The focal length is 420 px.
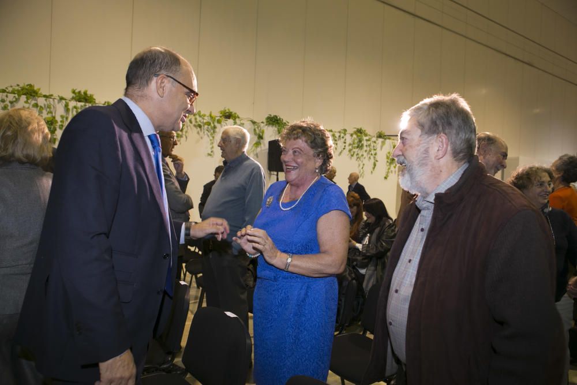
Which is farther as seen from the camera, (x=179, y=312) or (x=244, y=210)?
(x=244, y=210)

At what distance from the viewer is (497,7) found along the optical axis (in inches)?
508

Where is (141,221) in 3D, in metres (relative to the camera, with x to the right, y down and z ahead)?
(-0.52, 0.10, 1.46)

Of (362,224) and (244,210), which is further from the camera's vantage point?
(362,224)

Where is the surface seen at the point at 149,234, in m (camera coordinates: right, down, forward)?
(-0.49, 0.15, 1.48)

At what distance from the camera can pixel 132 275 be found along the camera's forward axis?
143cm

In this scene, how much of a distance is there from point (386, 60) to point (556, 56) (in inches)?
367

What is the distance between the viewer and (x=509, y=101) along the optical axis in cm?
1398

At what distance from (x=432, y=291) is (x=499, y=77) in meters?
14.3

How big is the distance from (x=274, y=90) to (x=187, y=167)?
265cm

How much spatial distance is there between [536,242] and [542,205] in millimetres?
2110

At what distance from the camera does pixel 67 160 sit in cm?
135

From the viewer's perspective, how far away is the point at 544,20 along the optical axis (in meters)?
14.8

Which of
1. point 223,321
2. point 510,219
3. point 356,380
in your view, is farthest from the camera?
point 356,380

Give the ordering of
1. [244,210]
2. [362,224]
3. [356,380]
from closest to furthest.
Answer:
1. [356,380]
2. [244,210]
3. [362,224]

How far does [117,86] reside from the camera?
21.5 ft

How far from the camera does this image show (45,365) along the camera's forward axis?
4.52 ft

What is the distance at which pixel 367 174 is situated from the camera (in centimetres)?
937

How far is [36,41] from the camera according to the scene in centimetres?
581

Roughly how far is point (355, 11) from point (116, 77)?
5.80 metres

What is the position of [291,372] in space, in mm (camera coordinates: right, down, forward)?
(17, 936, 2170)

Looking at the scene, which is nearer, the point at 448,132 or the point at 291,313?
the point at 448,132

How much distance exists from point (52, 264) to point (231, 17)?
289 inches
